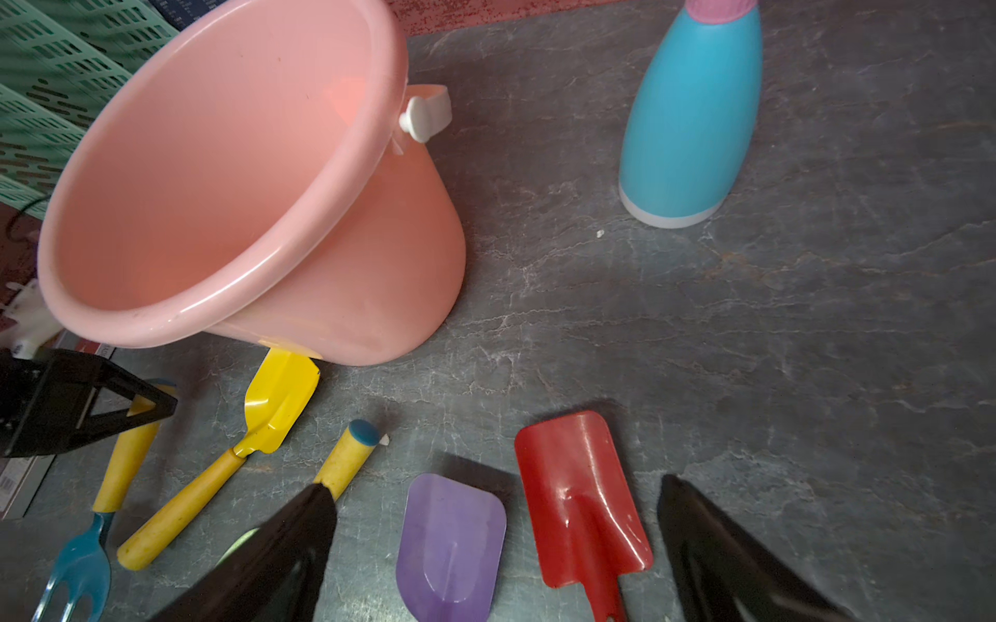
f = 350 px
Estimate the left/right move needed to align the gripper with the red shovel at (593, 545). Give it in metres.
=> right by 0.063
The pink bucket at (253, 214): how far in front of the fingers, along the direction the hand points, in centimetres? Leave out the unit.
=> 21.3
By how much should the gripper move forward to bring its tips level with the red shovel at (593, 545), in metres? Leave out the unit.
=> 0.072
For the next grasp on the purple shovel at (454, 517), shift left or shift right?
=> left
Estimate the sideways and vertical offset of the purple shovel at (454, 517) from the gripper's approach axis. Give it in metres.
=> left by 0.027, then down by 0.142
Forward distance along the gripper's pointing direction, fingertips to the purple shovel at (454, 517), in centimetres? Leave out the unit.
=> 9.2
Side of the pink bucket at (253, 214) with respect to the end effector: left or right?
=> left
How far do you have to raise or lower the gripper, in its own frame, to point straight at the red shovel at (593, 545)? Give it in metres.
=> down by 0.138
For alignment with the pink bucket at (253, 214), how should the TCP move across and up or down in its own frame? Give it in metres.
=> left by 0.191, then up by 0.023
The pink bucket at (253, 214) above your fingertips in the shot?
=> yes
